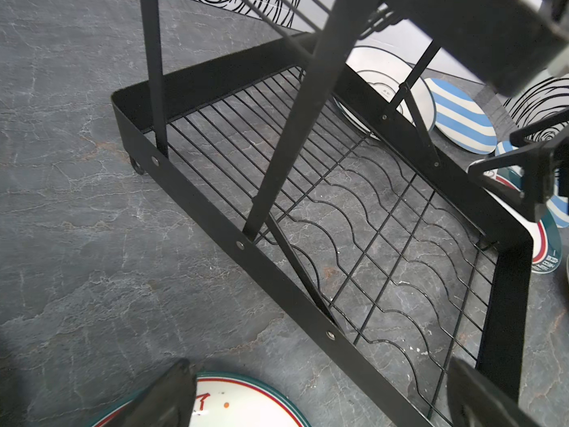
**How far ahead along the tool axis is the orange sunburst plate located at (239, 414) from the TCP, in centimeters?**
Approx. 5.3 centimeters.

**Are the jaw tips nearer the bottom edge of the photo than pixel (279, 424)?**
No.

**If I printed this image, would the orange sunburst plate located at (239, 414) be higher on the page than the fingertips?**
No.

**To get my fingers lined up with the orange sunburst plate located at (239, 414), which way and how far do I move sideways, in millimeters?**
Close to 61 millimeters to the left.

